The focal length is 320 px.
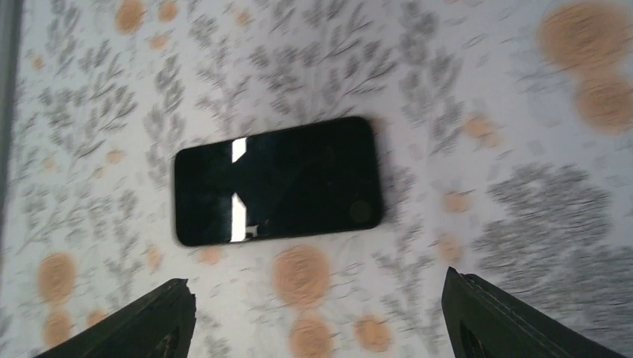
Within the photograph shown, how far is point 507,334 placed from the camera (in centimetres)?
6.9

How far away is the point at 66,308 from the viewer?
246mm

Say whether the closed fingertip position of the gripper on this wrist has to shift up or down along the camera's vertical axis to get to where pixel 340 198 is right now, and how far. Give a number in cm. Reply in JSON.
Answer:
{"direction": "up", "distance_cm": 2.4}

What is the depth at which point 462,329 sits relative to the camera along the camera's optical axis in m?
0.086

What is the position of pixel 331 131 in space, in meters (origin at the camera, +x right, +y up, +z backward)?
(0.008, 0.032, -0.204)

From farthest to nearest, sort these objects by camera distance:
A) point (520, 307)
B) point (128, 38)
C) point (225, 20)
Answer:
point (128, 38) > point (225, 20) > point (520, 307)

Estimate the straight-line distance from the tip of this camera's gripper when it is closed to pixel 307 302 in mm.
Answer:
116

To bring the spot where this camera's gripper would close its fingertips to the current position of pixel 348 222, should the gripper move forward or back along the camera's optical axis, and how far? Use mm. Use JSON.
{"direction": "forward", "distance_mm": 99}

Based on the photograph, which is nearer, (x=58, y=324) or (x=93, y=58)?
(x=58, y=324)

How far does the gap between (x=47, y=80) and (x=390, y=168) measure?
307mm

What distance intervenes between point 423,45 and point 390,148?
0.232 ft

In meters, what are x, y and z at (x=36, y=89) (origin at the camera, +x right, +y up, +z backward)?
(-0.251, 0.082, -0.283)

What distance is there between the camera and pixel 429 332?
0.184 metres

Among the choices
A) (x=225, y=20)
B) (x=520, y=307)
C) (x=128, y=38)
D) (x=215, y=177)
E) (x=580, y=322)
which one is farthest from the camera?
(x=128, y=38)

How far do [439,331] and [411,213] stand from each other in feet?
0.226

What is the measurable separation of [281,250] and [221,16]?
0.184 metres

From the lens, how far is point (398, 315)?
189mm

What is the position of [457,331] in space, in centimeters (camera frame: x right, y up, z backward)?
(3.8, -4.1, -8.8)

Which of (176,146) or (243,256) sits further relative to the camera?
(176,146)

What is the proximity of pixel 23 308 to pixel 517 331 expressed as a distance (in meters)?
0.344

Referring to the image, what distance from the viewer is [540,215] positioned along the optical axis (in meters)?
0.178

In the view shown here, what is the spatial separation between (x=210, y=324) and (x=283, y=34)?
0.209 meters

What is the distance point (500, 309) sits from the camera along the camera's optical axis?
7.0 cm

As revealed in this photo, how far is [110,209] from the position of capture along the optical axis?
24.8cm

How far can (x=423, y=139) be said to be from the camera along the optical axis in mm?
198

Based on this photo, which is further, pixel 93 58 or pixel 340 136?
pixel 93 58

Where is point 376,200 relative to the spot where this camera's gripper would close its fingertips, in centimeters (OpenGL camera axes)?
(3.3, 2.3, -9.6)
